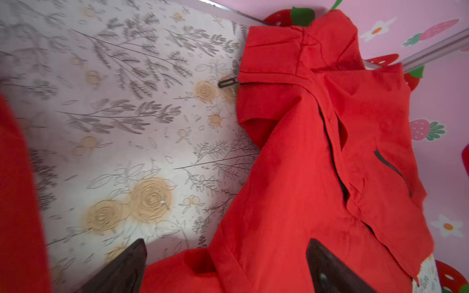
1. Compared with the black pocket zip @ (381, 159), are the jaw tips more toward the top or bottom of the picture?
bottom
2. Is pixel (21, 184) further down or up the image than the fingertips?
up
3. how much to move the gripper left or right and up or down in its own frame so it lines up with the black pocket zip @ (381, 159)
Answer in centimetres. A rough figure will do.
right: 32, down: 9
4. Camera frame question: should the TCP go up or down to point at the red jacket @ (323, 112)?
up
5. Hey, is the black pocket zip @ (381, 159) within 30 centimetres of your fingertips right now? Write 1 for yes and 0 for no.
0
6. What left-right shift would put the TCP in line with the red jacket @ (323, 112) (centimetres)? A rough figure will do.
right: 12
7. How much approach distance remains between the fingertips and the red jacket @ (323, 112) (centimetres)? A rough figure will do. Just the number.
14
